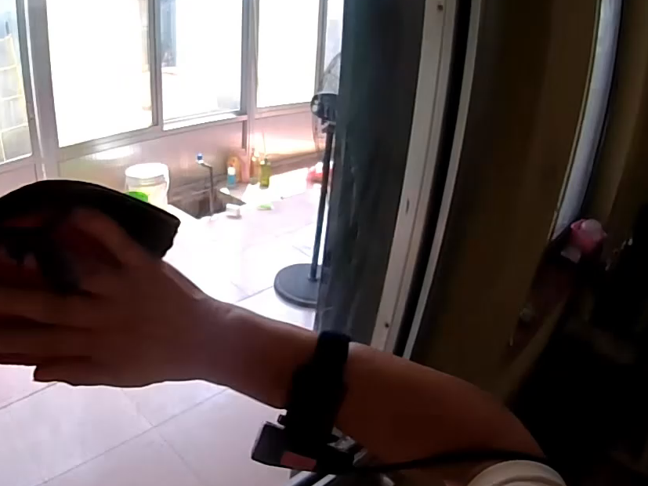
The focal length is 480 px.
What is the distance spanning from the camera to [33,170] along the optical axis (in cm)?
297.3

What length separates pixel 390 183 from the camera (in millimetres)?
661

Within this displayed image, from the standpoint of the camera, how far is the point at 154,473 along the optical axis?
1509 millimetres

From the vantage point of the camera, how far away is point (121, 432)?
165.3 cm

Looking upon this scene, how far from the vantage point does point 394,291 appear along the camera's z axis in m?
0.698

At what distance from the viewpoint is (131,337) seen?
0.270 meters

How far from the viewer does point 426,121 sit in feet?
1.863

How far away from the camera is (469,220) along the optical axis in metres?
0.554

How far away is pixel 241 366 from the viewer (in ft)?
0.990
